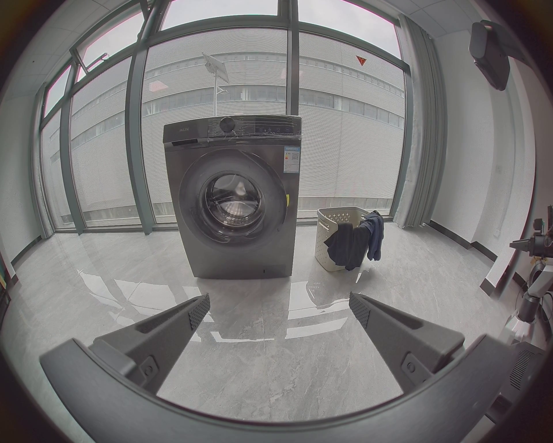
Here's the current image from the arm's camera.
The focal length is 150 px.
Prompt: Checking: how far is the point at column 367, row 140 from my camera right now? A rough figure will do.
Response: Roughly 1.3 meters.

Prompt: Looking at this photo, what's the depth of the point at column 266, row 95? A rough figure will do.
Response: Roughly 1.0 meters.

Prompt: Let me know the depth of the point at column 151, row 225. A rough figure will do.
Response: Roughly 1.3 meters.

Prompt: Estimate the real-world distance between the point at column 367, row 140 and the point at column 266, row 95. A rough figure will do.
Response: Roughly 1.1 meters.

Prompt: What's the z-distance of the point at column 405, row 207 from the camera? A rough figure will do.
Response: Roughly 1.4 meters.

